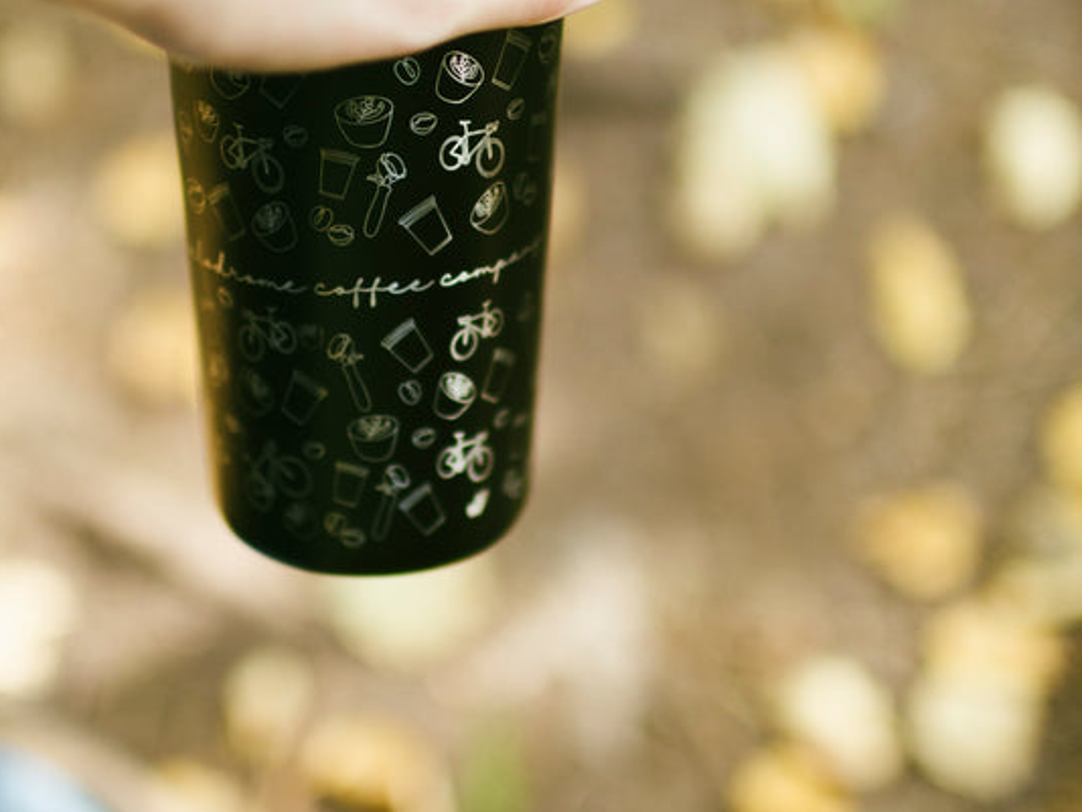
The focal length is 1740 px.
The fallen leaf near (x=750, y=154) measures 0.07 m across.
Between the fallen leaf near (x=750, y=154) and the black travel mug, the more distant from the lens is the fallen leaf.
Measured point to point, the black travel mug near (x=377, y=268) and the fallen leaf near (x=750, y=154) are 0.44 m apart.
